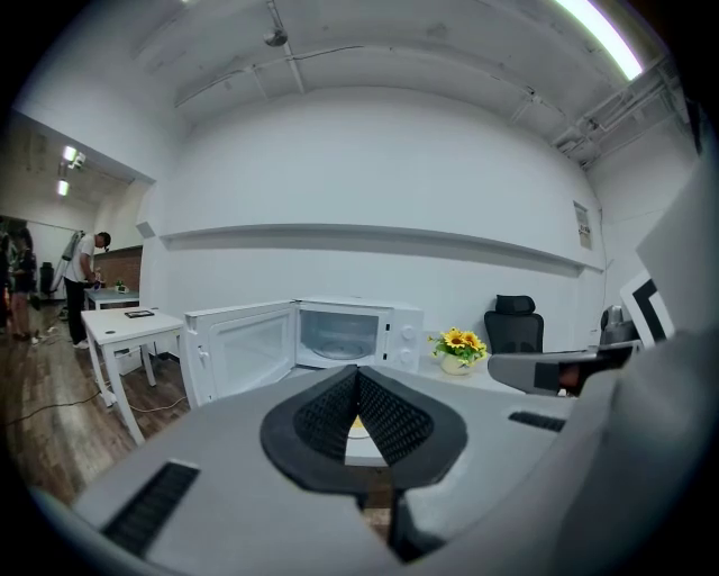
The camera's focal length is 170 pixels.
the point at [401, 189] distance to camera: 1114 millimetres.
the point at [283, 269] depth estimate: 1300 millimetres.
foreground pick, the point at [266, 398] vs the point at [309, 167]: The point at [266, 398].
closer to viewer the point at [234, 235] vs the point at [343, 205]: The point at [343, 205].
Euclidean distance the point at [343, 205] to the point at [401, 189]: 439 millimetres.
